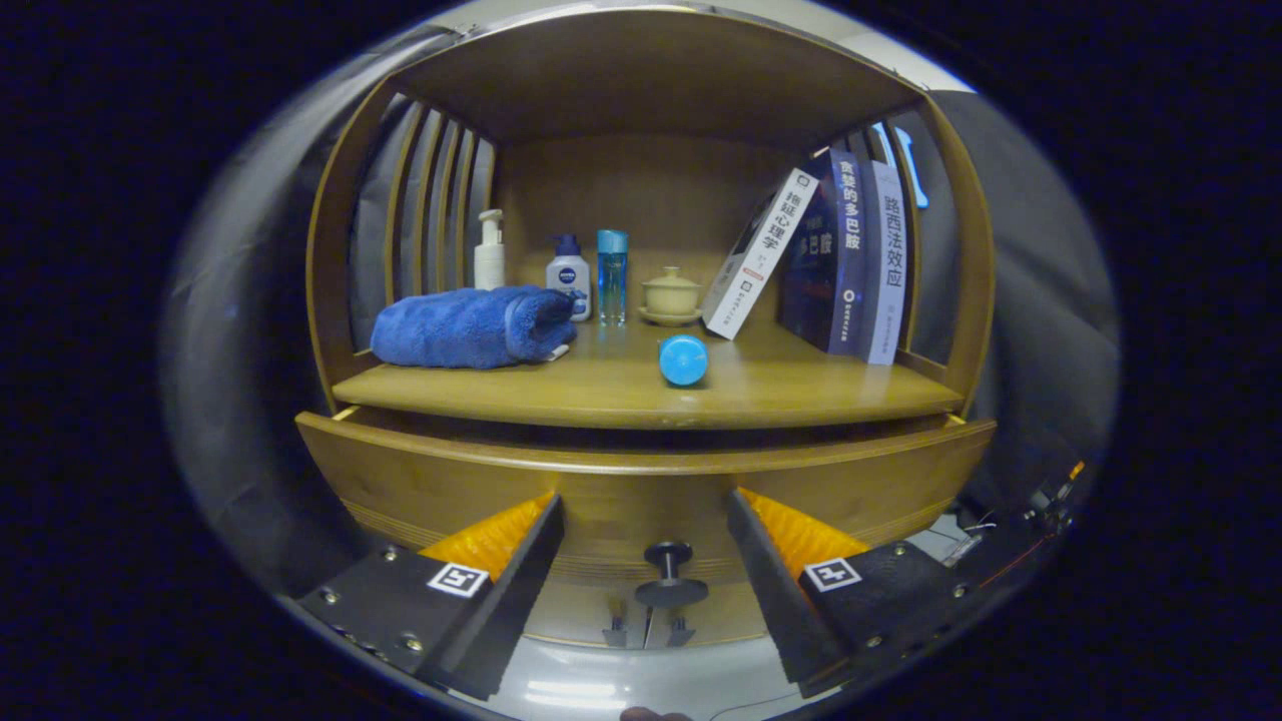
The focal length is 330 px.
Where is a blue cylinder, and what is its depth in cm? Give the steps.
Pixel: (683, 358)
Edges: (659, 361), (708, 361)
Size in the image = 708 - 659 = 49 px
Physical size ~ 3.2 cm
Distance = focal length * physical size / size in the image = 330 * 3.2 / 49 = 21.6 cm
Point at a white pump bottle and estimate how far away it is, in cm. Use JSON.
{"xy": [488, 251], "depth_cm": 36.3}
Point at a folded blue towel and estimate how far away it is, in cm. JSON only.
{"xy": [472, 326], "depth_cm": 21.4}
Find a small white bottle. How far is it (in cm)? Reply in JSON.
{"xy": [567, 277], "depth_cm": 41.5}
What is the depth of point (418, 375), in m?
0.218
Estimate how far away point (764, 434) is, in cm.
18.7
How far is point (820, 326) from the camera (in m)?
0.332
